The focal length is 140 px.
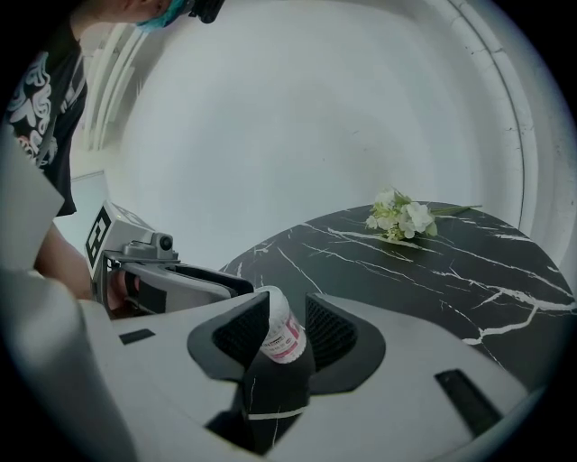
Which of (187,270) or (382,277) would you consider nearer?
(187,270)

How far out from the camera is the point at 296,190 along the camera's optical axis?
1.909 ft

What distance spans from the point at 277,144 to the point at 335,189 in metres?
0.31

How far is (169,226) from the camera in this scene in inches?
31.25

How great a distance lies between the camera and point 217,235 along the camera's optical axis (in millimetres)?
772

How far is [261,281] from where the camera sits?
0.975ft

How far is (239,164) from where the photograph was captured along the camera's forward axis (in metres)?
0.60

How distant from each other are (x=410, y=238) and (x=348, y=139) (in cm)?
43.0

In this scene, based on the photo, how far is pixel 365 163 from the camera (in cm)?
45.5

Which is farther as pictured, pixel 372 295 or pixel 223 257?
pixel 223 257

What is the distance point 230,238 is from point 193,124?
71.8 cm

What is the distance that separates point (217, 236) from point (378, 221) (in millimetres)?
811

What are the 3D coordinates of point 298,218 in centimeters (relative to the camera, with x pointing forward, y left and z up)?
(62.3, -4.8, 4.6)

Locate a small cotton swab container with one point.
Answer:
(281, 332)

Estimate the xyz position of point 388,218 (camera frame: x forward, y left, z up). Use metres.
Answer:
(0.229, -0.193, 0.019)

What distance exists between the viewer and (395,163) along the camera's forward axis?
0.41 m

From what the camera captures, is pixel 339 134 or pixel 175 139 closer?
pixel 339 134

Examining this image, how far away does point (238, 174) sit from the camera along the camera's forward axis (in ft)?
2.04
